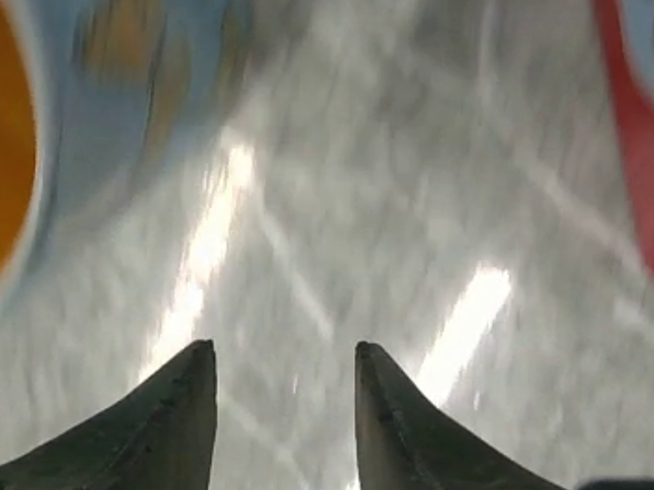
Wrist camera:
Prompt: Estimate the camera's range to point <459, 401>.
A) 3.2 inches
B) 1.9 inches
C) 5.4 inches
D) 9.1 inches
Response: D

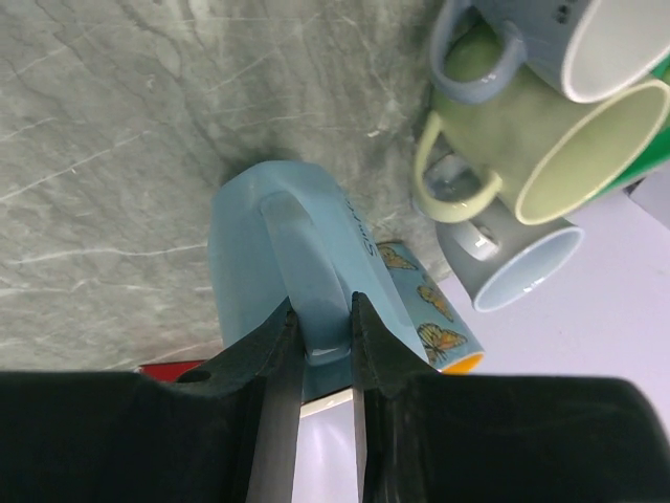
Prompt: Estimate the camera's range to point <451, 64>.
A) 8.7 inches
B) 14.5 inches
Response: A

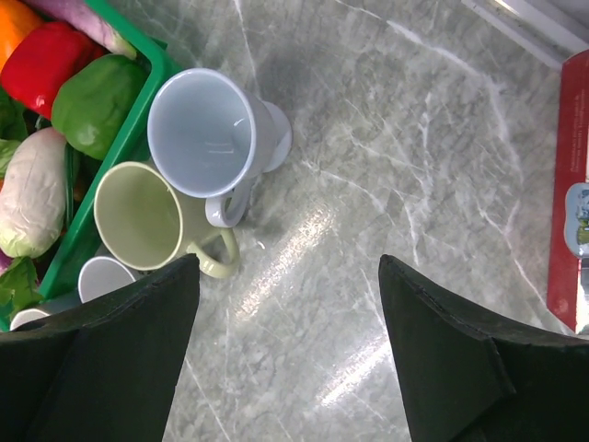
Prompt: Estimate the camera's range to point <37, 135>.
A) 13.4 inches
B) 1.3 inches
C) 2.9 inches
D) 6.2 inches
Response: A

